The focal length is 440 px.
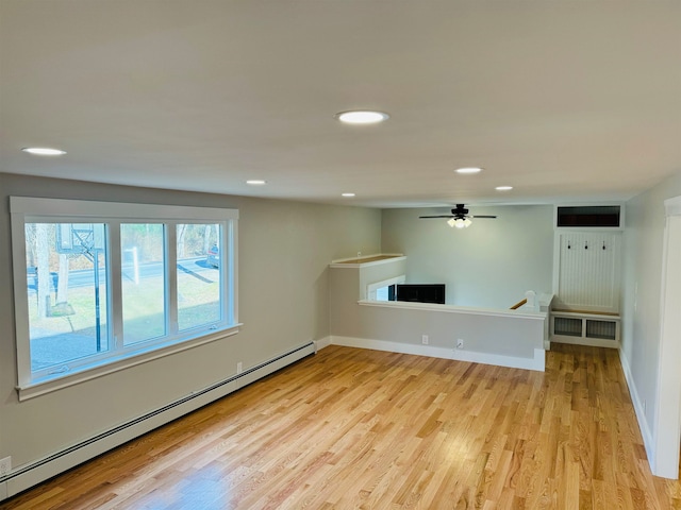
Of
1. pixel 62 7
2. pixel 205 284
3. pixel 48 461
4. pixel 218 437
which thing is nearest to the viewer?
pixel 62 7

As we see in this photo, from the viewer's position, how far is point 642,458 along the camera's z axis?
3432mm

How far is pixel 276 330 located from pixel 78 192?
9.62 feet

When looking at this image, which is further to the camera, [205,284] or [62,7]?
[205,284]

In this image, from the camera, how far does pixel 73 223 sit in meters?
3.35

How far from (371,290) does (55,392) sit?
15.5 ft

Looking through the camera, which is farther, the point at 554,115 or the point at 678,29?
the point at 554,115

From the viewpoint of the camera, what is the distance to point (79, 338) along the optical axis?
137 inches

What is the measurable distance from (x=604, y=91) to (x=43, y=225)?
3.50 metres

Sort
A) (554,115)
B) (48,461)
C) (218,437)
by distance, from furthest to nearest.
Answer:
1. (218,437)
2. (48,461)
3. (554,115)

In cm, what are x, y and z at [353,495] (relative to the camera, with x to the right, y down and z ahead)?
(9, 163, 301)

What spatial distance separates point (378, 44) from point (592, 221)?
6.99 metres

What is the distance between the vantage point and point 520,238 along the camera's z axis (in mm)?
7457

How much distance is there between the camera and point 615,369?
5.58m

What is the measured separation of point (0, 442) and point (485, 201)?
5589 mm

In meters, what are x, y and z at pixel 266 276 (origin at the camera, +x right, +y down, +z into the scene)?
(-0.90, 0.27, 5.40)

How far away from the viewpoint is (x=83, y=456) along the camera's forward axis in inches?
132

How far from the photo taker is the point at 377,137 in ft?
5.32

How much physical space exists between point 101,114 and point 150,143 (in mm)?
483

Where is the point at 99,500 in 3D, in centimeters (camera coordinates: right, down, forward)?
(-158, 162, 292)

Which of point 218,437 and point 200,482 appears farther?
point 218,437

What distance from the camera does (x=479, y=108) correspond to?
1224 mm

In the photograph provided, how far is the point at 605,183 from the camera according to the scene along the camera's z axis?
3.39 metres
